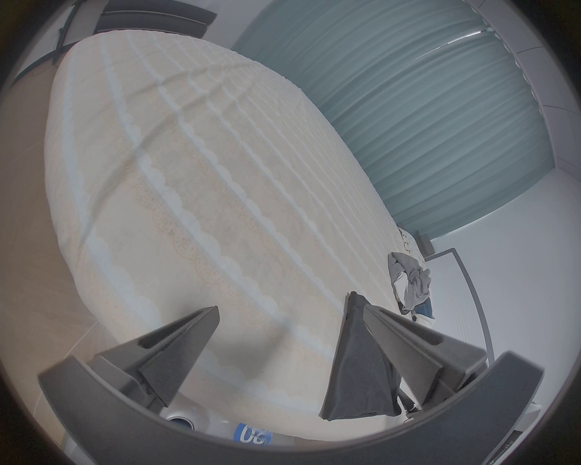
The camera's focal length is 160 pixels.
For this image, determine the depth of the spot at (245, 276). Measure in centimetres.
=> 15.1 cm
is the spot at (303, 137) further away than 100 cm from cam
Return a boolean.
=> False
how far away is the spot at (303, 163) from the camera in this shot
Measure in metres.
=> 0.352 m
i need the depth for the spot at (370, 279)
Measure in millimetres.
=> 364 mm
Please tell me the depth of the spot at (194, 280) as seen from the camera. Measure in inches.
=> 4.5 in
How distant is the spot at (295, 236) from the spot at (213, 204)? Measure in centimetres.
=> 11.9 cm
